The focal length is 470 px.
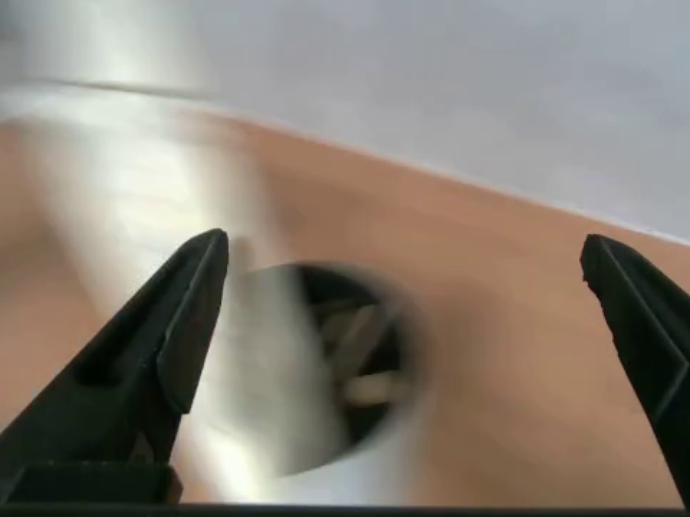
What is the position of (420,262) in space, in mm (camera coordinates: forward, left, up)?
(619, -101, -5)

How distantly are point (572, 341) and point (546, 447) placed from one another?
13.6 cm

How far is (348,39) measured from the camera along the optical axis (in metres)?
0.68

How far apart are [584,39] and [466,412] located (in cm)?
43.9

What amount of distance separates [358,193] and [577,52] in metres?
0.35

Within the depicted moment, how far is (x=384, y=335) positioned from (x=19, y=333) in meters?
0.51

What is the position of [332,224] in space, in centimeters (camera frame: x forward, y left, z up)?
(68.7, 1.7, 4.9)

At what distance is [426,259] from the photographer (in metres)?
0.62

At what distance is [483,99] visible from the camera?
63.0 cm

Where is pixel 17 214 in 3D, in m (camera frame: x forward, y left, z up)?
(0.767, 0.513, 0.069)

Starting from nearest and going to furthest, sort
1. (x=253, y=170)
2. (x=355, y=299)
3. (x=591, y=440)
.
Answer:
(x=355, y=299), (x=591, y=440), (x=253, y=170)

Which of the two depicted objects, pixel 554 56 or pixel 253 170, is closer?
pixel 554 56

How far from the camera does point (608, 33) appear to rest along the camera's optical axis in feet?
1.65

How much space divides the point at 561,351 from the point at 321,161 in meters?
0.49

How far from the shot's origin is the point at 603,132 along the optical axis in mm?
574

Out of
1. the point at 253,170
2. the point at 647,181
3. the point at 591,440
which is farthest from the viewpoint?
the point at 253,170

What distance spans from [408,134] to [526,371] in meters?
0.41

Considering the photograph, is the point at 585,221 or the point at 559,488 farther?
the point at 585,221

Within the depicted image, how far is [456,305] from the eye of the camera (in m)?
0.56

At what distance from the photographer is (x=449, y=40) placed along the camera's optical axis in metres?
0.60

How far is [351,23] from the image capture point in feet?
2.17

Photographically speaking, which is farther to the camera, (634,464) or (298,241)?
(298,241)

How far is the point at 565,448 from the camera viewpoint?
0.43 m
